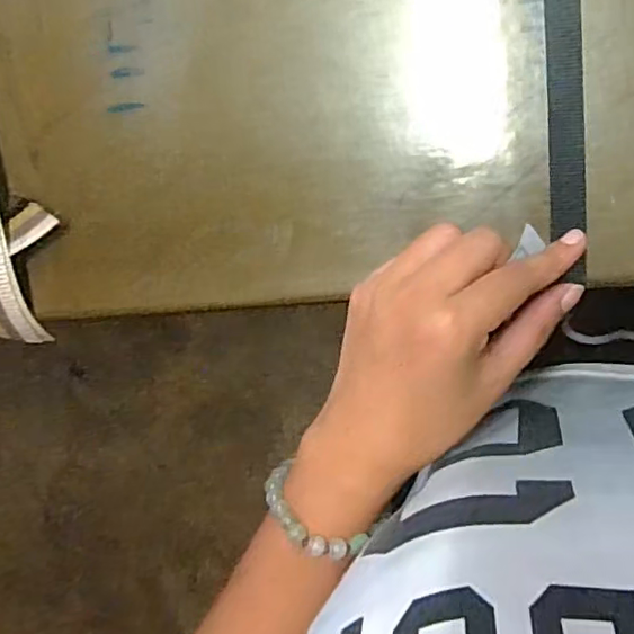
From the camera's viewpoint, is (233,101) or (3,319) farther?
(3,319)

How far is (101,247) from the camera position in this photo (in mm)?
349

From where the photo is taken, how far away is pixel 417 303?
261 mm

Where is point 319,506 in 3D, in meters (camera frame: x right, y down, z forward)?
(0.004, 0.078, 0.303)

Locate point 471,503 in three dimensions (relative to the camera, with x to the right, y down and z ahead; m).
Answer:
(0.058, 0.065, 0.245)

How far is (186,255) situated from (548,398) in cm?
20.6

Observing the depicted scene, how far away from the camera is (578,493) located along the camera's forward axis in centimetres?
23.5

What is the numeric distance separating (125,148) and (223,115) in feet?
0.179

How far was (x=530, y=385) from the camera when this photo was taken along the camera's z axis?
0.373 m

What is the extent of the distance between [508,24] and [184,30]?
159mm

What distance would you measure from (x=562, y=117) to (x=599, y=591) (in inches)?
7.56

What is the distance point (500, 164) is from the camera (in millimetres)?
289

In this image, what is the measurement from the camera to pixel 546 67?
0.276 meters

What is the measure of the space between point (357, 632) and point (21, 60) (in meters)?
0.305

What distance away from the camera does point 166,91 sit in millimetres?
325

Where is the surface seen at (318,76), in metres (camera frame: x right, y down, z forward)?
(0.001, -0.118, 0.300)

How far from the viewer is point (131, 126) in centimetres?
33.3

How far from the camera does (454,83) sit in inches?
11.21

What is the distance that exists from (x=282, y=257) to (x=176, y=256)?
0.056 metres
